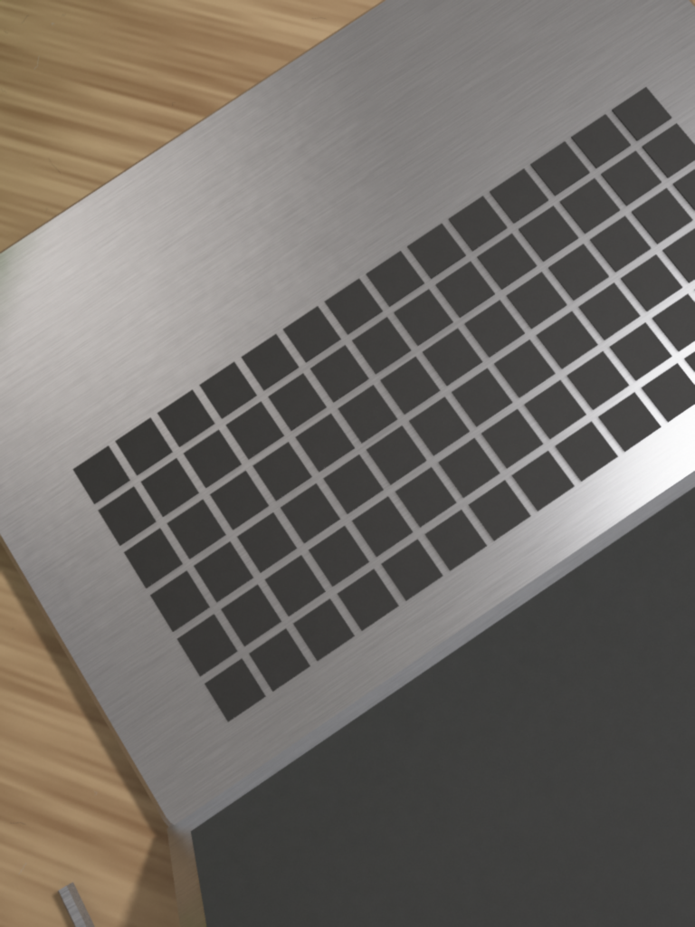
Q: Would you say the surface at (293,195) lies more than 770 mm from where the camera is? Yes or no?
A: No
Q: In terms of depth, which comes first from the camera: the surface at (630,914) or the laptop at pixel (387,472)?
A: The surface at (630,914)
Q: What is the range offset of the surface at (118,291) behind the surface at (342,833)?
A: Approx. 98 mm
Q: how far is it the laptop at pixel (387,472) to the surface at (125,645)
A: Approx. 114 mm
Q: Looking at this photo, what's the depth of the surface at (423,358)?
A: Approx. 417 mm
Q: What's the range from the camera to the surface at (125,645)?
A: Approx. 405 mm
